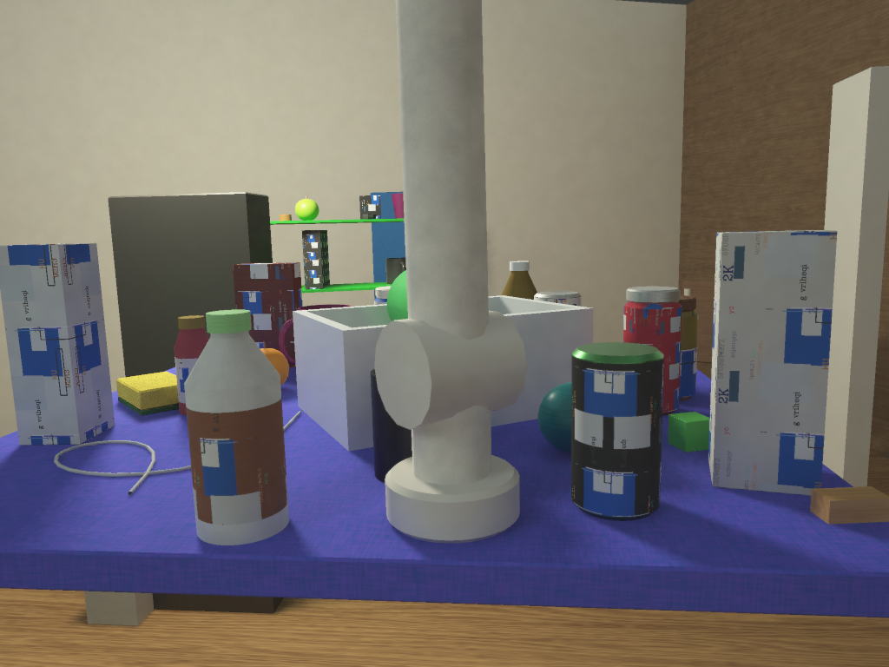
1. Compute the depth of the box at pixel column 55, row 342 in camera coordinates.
682 mm.
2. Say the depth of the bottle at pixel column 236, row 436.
451 mm.
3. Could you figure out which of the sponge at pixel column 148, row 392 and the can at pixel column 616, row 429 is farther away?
The sponge.
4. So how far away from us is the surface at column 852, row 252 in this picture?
1840 mm.
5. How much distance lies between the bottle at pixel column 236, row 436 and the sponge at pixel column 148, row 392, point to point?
418 mm.
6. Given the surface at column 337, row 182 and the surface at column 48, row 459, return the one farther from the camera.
The surface at column 337, row 182.
